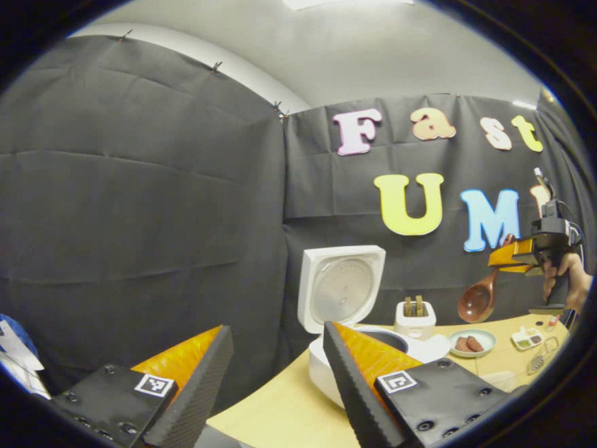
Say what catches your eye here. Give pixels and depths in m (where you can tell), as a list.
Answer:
- table [272, 412]
- open rice cooker [339, 290]: 0.546 m

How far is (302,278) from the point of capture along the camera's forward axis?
51.4 cm

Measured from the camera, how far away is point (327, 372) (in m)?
0.382

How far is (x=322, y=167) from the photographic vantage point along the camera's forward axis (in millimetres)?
1243

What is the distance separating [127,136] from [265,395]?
0.962 metres

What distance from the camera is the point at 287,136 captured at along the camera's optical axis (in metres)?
1.437

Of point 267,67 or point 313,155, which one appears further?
point 267,67

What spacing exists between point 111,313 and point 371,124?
1.556 metres

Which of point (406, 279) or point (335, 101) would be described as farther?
point (335, 101)

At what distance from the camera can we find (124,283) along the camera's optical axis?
47.4cm

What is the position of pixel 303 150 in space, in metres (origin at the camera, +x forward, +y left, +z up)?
(1.342, -0.040, 0.542)

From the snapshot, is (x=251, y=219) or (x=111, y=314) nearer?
(x=111, y=314)

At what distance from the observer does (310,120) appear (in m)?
1.351

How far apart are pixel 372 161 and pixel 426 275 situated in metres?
0.715

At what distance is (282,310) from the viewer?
1.194 m

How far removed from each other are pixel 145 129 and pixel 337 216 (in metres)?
0.993

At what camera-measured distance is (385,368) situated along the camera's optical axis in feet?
0.260

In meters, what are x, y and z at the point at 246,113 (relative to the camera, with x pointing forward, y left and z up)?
(1.088, 0.283, 0.732)
